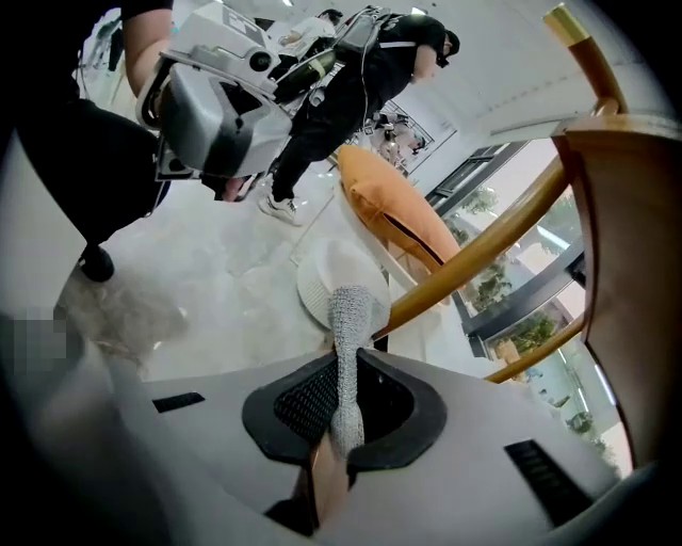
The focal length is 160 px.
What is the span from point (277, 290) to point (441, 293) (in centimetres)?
63.0

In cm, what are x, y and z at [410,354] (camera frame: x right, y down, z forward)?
(25.3, 32.6, 56.9)

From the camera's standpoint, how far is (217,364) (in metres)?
0.34

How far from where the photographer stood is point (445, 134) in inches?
86.76

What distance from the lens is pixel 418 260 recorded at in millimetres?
421

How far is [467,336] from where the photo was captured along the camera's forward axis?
0.64 m

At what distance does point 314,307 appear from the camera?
1.964ft

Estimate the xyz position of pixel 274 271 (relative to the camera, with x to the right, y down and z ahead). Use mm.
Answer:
(-314, -1, 668)

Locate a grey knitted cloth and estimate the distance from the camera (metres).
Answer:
[348, 315], 0.103 metres

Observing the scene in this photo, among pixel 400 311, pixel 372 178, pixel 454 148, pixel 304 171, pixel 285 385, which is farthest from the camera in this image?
pixel 454 148

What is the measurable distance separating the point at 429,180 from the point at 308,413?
3341 millimetres

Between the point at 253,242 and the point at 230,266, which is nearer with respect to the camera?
the point at 230,266

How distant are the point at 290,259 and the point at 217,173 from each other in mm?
754

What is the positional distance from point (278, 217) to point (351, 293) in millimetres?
929

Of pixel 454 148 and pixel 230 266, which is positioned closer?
pixel 230 266

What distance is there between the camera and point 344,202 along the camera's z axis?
1.187 feet

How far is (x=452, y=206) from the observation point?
174.9 cm

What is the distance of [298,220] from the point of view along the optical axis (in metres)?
0.99
